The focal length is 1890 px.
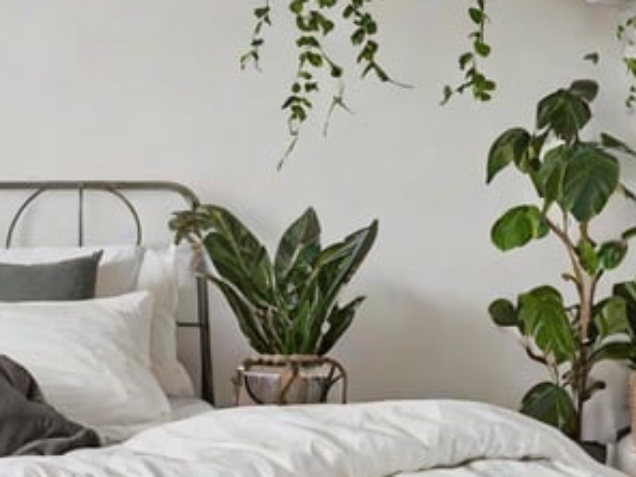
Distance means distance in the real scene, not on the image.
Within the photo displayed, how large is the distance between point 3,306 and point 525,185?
225 centimetres

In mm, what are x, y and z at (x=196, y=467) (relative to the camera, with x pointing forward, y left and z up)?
(3656, 232, -439)

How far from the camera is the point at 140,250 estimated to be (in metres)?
5.83

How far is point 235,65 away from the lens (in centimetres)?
634

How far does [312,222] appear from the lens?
19.4 feet

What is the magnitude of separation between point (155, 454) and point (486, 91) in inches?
109

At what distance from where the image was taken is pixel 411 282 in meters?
6.56

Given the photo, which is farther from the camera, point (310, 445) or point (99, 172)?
point (99, 172)

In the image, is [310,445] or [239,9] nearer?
[310,445]

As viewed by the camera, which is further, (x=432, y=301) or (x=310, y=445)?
(x=432, y=301)

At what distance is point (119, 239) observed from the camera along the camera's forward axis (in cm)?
622

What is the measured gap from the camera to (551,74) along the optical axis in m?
6.70

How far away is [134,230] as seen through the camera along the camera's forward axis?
6.23 meters

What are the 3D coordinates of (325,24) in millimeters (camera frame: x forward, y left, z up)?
(6011, -24, 680)

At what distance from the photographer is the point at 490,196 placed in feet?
21.8

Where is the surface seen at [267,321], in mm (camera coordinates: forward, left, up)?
(5846, 155, -254)

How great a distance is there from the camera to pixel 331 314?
19.5ft

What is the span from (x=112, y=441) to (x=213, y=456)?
0.87 metres

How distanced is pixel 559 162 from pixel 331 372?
1033 mm

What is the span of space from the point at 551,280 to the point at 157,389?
6.79 ft

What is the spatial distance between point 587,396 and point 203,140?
154 cm
